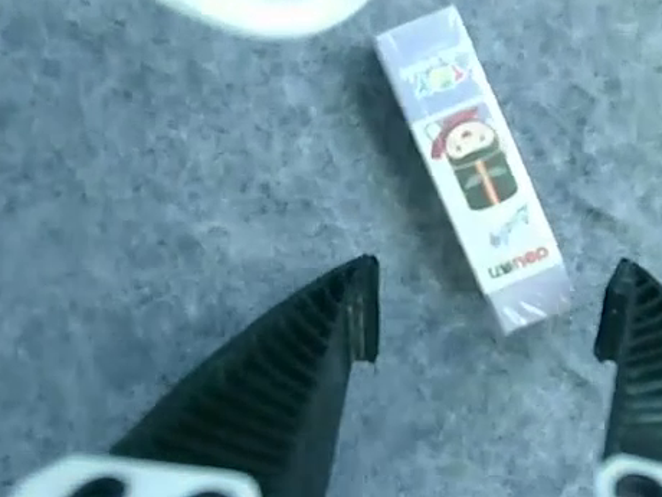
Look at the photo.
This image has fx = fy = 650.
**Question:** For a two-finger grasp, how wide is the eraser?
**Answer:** 1.6 cm, roughly.

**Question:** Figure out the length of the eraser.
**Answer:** Around 6.0 cm, longest side.

